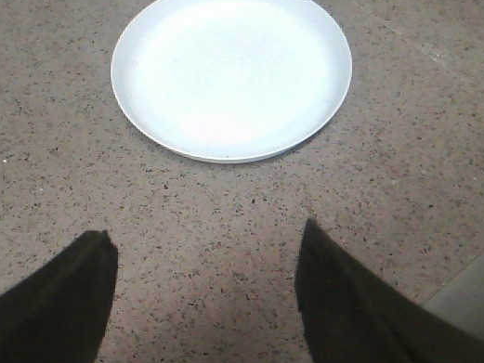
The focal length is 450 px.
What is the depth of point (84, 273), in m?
0.098
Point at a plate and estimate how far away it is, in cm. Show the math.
Position in the image: (232, 70)
Edge pixels: (111, 71), (351, 71)
Size in the image = 351 - 111 = 240 px
Physical size: about 18.2 cm
Distance = focal length * physical size / size in the image = 450 * 18.2 / 240 = 34.1 cm
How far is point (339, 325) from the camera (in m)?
0.094
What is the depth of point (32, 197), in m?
0.321
